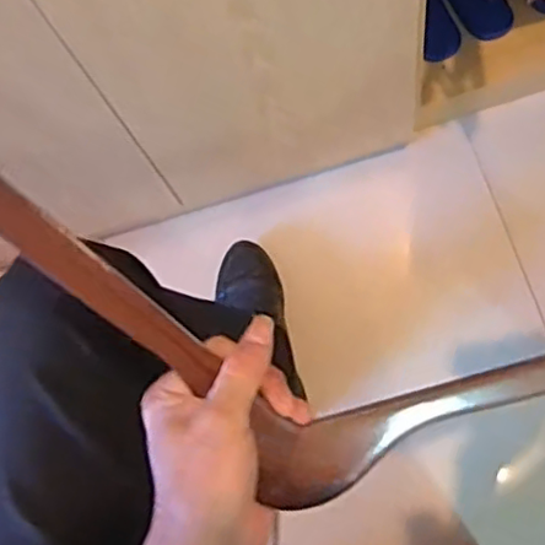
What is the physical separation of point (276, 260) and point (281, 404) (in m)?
0.674

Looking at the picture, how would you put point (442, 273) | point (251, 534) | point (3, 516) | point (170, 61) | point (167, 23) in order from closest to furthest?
point (251, 534) → point (3, 516) → point (167, 23) → point (170, 61) → point (442, 273)

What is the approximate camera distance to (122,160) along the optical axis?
0.925 m

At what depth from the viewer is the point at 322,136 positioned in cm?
99.4

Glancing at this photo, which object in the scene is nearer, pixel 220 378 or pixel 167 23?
pixel 220 378

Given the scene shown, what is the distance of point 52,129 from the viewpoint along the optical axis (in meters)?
0.845

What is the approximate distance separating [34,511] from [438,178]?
75.3 cm

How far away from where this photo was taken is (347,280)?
1.080 metres

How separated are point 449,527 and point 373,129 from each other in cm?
54.1

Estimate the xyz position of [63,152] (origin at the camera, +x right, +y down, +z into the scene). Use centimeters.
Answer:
(-24.3, -14.7, 88.0)

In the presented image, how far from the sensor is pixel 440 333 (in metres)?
1.030

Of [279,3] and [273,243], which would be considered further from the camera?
[273,243]

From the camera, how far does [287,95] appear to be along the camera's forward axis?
0.868 meters

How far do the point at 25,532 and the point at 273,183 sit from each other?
0.679 metres

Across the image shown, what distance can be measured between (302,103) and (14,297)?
1.496 ft

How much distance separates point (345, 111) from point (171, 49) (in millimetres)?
297

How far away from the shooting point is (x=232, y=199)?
111.6cm

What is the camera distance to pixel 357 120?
3.180 feet

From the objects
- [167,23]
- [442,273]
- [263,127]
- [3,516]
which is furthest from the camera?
[442,273]

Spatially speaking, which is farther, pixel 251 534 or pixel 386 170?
pixel 386 170

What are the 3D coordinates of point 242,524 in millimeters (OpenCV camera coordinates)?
(-11, 126, 404)

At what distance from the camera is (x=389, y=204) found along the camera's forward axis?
42.66 inches

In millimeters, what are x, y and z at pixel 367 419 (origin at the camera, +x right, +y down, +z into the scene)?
(59, 85, 439)
